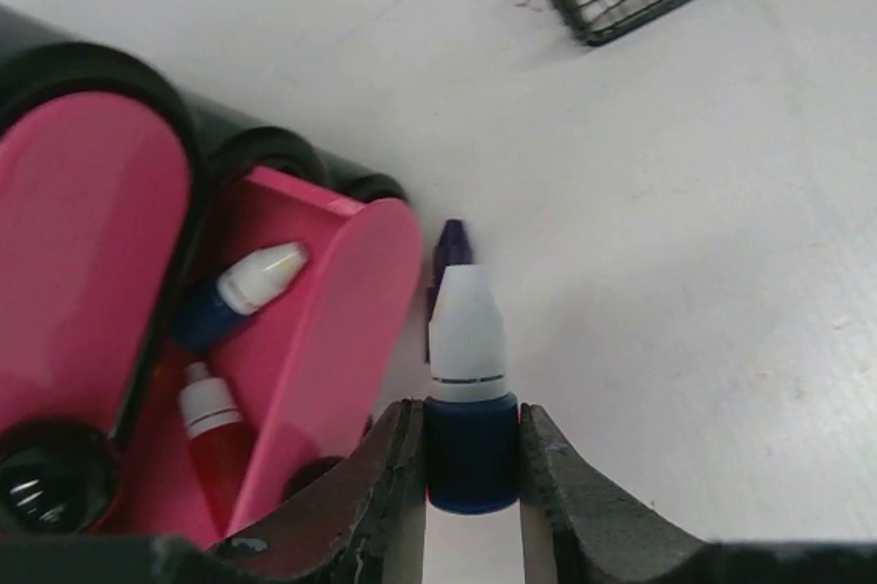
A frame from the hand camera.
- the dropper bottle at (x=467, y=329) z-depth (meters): 0.140
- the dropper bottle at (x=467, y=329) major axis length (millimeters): 52
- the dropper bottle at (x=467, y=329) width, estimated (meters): 0.015
